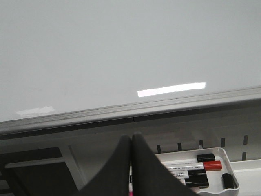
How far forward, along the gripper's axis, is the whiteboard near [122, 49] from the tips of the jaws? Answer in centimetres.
21.6 cm
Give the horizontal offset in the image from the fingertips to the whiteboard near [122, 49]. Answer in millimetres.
12 mm left
